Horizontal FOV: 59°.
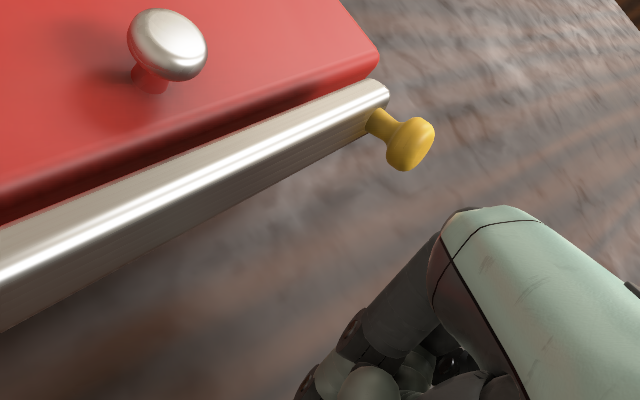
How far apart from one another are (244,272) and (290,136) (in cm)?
8.8

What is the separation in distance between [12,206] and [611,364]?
115 millimetres

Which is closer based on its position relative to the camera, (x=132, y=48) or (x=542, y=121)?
(x=132, y=48)

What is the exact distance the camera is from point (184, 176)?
0.405 ft

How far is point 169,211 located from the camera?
0.120 meters

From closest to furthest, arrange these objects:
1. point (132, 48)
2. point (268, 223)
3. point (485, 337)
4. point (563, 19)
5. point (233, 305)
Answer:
1. point (485, 337)
2. point (132, 48)
3. point (233, 305)
4. point (268, 223)
5. point (563, 19)

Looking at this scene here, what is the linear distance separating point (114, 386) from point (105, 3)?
0.369 feet

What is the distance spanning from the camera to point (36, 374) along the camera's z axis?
0.164m

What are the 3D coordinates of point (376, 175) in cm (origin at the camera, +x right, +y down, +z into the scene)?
(3.0, -1.3, 29.9)

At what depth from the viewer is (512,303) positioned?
0.101m

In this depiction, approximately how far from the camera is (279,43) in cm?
19.3

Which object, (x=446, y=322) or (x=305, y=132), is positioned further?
(x=305, y=132)

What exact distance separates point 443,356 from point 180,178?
111 millimetres

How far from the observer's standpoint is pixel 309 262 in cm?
24.3

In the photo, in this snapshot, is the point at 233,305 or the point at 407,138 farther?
the point at 233,305

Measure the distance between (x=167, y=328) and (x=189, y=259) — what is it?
1.11 inches

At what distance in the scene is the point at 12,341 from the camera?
164 millimetres

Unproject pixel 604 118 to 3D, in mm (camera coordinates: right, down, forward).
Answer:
(271, -78, 542)

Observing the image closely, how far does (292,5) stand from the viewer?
210 mm

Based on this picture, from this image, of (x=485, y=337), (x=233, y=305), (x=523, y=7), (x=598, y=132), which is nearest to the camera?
(x=485, y=337)

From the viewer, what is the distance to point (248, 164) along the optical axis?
137 millimetres

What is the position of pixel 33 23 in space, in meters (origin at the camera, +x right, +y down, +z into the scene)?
(-0.070, -0.043, 0.140)
